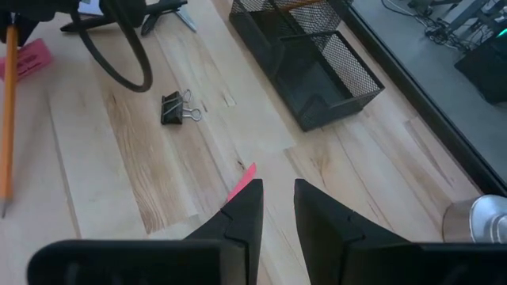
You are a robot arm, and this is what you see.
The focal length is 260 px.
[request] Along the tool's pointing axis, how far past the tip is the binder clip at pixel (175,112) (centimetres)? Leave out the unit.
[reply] 15.7
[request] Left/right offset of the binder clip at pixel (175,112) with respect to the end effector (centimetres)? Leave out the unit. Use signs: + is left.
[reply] +9.0
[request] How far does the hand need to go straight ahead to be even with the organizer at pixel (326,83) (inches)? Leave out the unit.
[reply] 10.7
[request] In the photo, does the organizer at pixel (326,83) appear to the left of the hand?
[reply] No.
